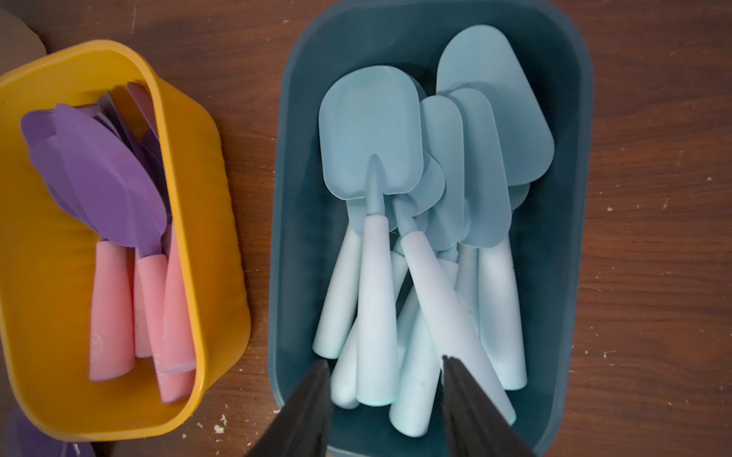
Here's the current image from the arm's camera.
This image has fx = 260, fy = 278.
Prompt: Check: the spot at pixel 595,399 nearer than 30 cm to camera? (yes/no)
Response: yes

